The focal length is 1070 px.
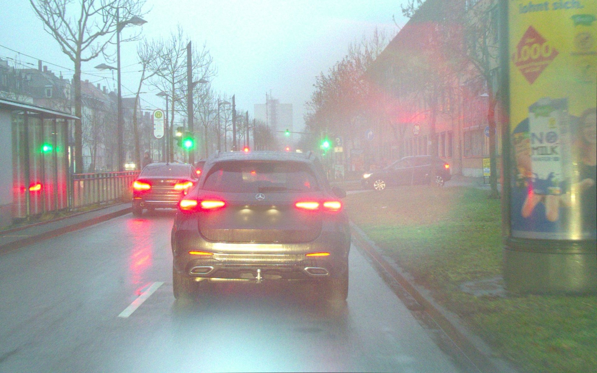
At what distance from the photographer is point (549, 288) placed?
10.8 meters

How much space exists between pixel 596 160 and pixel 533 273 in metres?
1.30

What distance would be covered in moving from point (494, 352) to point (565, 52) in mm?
3897

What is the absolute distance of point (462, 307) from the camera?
10.1 metres

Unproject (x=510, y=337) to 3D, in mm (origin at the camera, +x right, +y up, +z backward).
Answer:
(1631, -1167, -8105)

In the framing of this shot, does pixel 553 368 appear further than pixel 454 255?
No

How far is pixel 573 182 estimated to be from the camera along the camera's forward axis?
1072cm

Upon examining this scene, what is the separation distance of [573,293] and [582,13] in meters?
2.77

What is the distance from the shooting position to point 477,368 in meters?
7.93

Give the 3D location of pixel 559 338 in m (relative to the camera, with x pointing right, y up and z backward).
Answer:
(1.98, -1.17, -8.02)

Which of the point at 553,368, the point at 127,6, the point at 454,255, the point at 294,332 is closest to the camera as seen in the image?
the point at 553,368

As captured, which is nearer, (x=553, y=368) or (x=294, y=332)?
(x=553, y=368)

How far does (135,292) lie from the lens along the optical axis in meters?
10.2

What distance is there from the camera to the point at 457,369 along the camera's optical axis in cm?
793

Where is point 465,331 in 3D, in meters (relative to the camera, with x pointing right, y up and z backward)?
(1.43, -1.25, -9.03)

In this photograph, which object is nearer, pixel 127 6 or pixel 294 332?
pixel 294 332

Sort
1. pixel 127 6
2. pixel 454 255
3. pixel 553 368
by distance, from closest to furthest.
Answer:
pixel 553 368, pixel 454 255, pixel 127 6

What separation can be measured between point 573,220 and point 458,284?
1874 millimetres

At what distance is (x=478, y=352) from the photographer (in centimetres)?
809

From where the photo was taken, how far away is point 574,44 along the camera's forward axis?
1065 centimetres

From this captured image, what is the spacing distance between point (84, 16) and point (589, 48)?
890 inches

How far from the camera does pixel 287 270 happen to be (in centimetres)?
1030

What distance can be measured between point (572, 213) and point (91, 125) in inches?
853
